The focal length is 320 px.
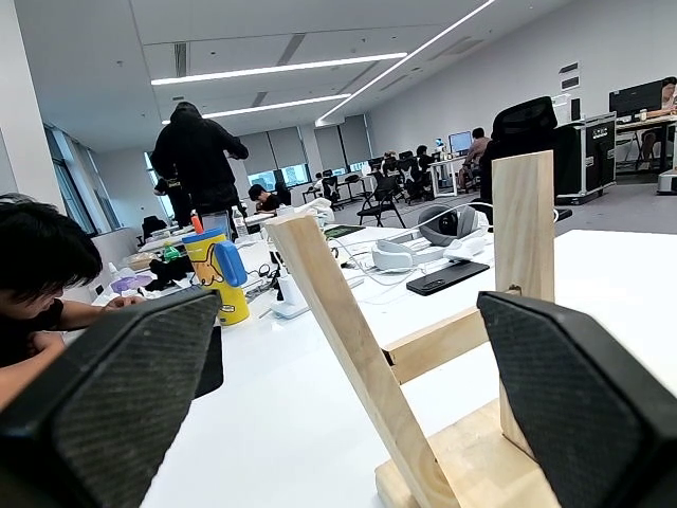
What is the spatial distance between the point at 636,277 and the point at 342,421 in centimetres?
48.6

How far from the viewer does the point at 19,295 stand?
0.683 meters

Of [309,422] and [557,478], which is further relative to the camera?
[309,422]

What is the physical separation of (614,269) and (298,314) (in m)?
0.560

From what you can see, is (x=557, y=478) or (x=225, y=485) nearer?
(x=557, y=478)

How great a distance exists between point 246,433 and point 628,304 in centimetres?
50.8

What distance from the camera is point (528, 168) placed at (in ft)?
0.713

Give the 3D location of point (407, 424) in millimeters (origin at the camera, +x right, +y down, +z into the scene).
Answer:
(37, 87, 189)

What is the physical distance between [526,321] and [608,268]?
604 mm

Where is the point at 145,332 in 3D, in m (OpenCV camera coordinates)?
(-0.039, 0.011, 0.063)

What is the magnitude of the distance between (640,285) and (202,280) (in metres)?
0.760

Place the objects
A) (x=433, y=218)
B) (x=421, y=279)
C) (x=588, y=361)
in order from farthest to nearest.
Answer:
(x=433, y=218) > (x=421, y=279) > (x=588, y=361)

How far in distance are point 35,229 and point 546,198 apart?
36.74 inches

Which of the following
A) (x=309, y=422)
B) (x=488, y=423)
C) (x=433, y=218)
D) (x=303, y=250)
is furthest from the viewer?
(x=433, y=218)

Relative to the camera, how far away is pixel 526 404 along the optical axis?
72mm

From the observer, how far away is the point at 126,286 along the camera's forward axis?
1191mm

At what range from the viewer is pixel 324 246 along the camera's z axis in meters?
0.158

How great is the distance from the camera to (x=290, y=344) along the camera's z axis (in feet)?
1.812

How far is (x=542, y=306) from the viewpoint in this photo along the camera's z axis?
0.229ft

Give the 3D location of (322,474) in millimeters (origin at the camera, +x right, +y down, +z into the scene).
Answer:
(-21, 177, 289)

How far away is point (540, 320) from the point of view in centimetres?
6.6

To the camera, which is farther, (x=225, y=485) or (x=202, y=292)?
(x=225, y=485)

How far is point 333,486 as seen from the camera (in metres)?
0.276
